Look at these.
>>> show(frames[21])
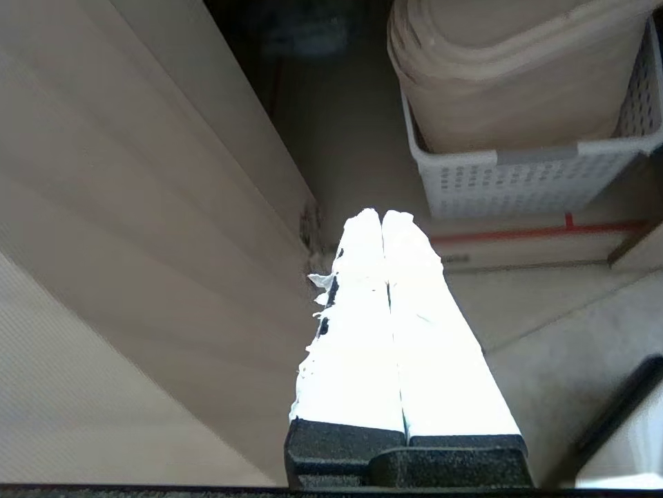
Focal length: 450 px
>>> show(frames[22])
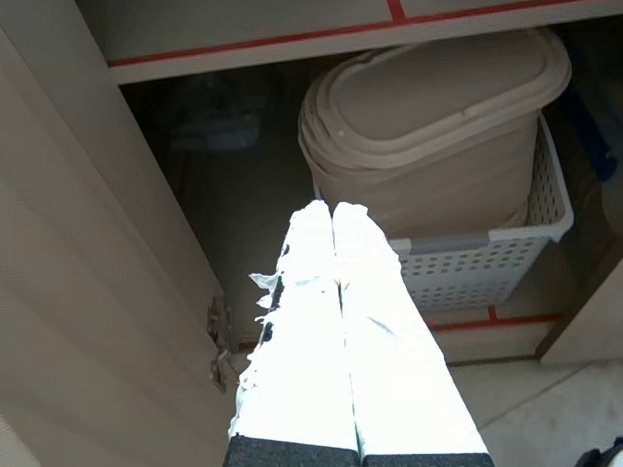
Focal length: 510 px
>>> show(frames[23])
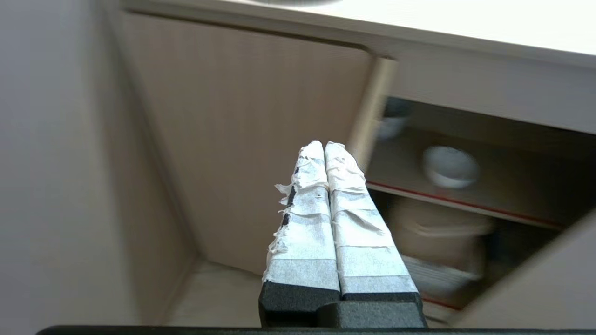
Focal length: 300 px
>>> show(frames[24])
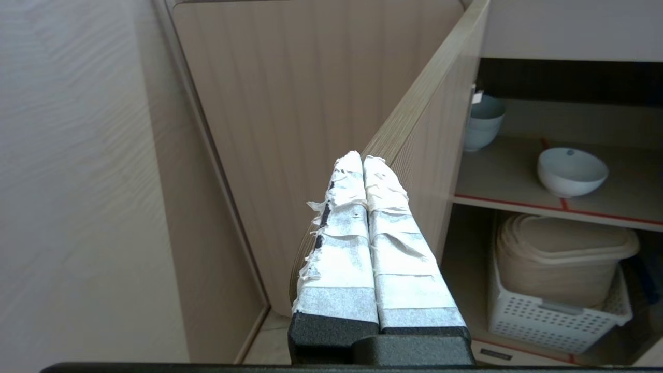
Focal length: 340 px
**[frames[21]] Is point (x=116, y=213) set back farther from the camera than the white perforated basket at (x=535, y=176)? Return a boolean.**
false

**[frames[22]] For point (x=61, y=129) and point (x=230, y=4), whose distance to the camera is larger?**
As for point (x=61, y=129) and point (x=230, y=4), the farther away is point (x=230, y=4).

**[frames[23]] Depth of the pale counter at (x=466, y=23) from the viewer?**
Relative to the camera, the pale counter at (x=466, y=23) sits at a depth of 0.39 m.

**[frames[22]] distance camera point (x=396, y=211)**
In camera coordinates, point (x=396, y=211) has a depth of 0.52 m.

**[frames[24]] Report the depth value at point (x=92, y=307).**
The depth at point (x=92, y=307) is 0.48 m.

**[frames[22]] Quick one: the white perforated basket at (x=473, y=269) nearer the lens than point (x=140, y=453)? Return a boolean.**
false

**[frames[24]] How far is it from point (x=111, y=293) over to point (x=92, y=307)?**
The direct distance between point (x=111, y=293) and point (x=92, y=307) works out to 0.03 m.

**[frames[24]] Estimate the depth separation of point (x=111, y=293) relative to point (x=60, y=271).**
Seen from the camera, point (x=111, y=293) lies further off than point (x=60, y=271) by about 0.08 m.

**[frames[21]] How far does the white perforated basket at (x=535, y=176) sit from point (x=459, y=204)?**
Point (x=459, y=204) and the white perforated basket at (x=535, y=176) sit about 0.11 m from each other.

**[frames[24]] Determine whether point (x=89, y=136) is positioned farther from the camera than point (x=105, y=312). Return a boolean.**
false

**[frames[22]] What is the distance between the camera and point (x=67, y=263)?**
The distance between the camera and point (x=67, y=263) comes out to 0.30 m.

